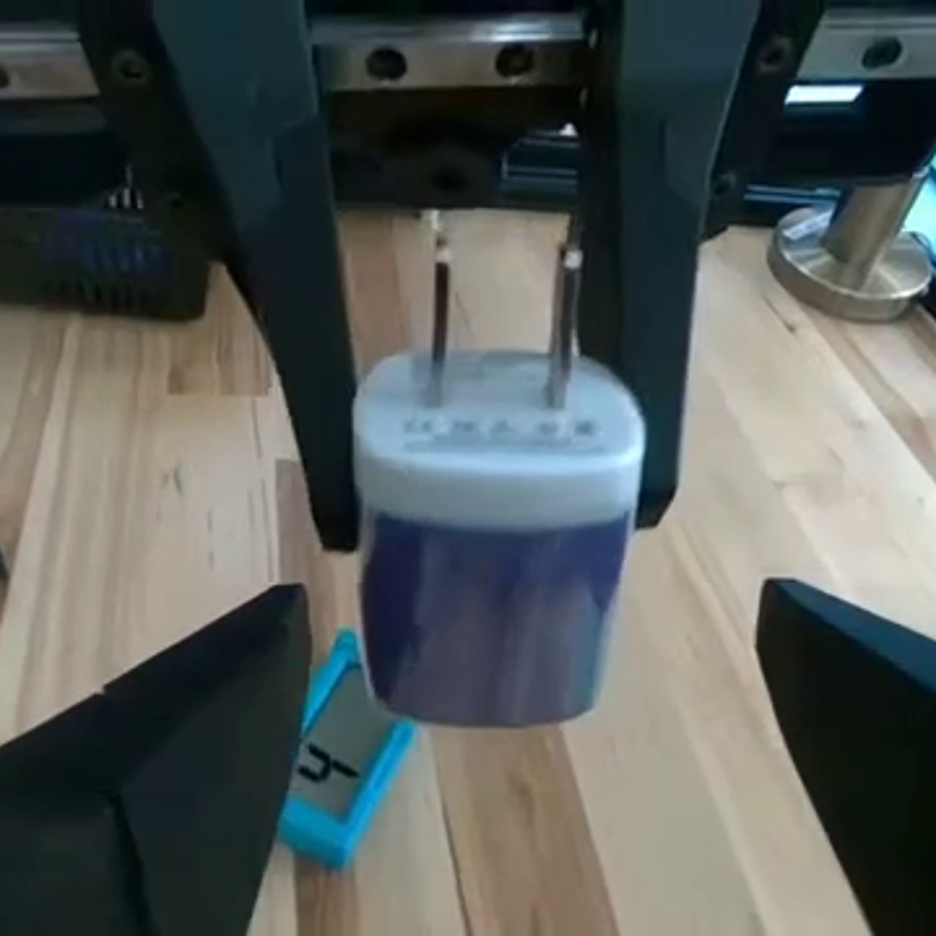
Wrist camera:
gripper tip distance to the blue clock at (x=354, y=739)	6.3 in
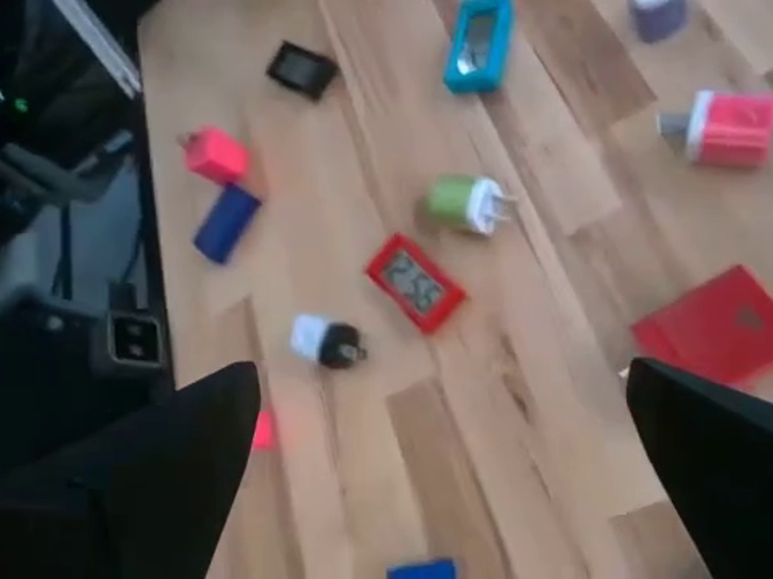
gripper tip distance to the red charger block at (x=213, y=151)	15.0 in
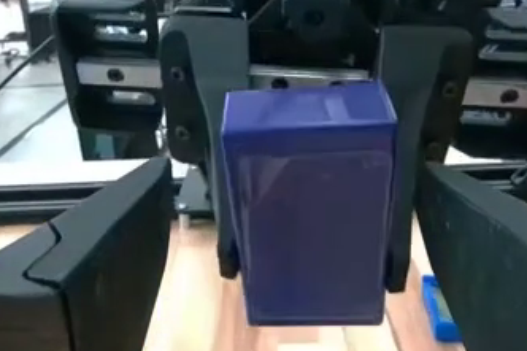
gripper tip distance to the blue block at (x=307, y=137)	0.6 in
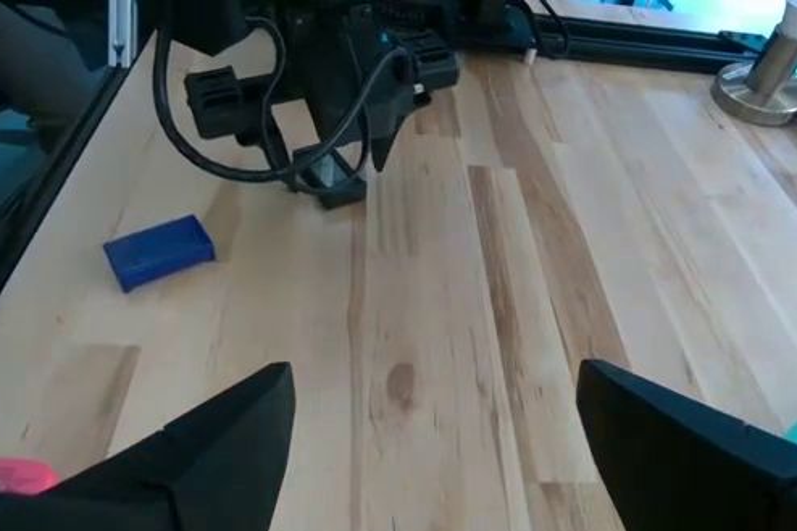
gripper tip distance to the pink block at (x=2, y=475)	8.6 in
